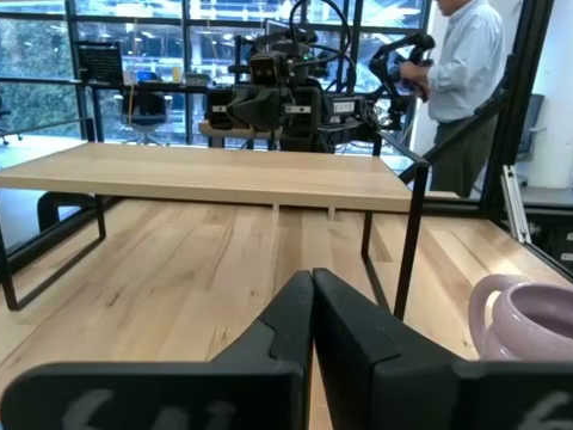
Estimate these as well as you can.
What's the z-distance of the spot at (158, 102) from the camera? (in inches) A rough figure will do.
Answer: I'd estimate 138 inches.
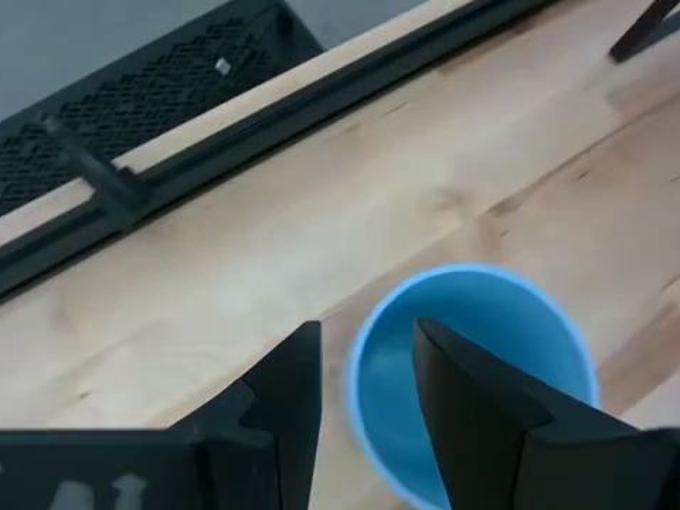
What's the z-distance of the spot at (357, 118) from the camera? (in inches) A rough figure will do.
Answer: I'd estimate 11 inches.
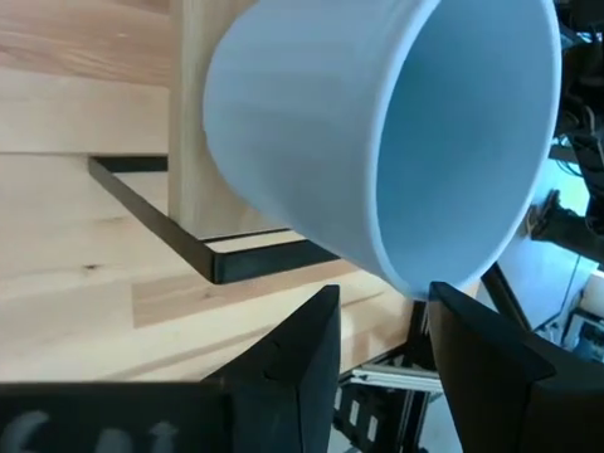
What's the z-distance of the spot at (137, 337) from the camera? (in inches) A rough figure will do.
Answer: I'd estimate 13 inches.
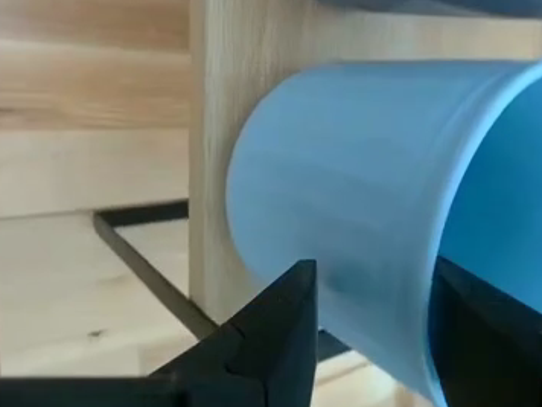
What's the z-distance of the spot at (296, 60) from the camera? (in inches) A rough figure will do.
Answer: I'd estimate 7 inches.
